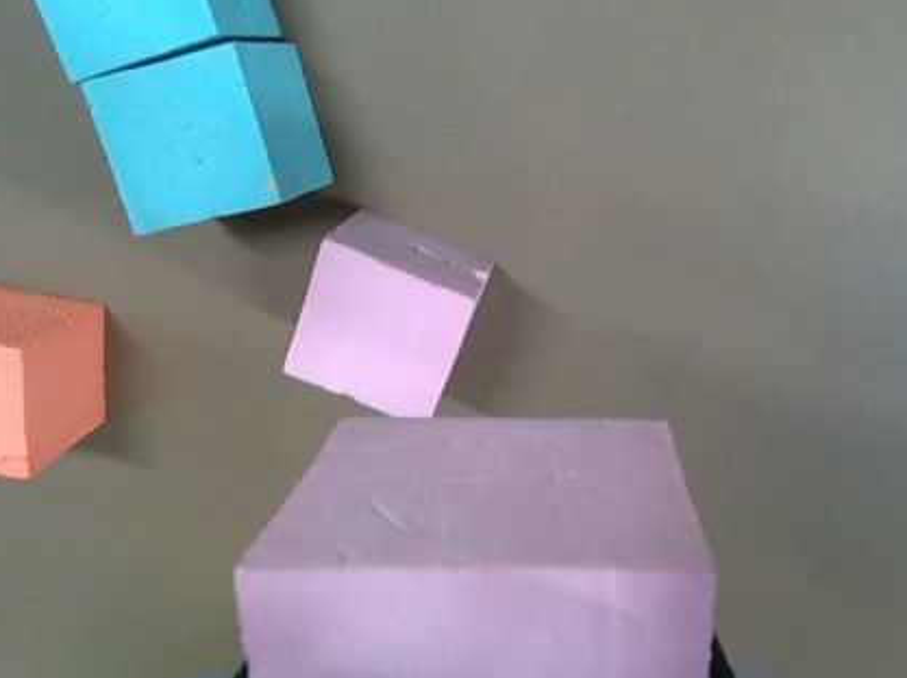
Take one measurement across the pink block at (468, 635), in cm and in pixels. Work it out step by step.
Physical size ~ 6.4 cm
Opposite edges: (244, 635), (712, 635)
Size in the image = 712 - 244 = 468 px
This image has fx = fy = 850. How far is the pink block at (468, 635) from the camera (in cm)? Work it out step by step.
Depth = focal length * physical size / size in the image = 850 * 6.4 / 468 = 11.6 cm
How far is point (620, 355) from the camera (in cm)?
38.4
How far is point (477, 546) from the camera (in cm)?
11.7
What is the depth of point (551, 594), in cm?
11.2
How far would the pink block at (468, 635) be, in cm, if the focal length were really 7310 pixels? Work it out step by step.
Depth = focal length * physical size / size in the image = 7310 * 6.4 / 468 = 100.0 cm
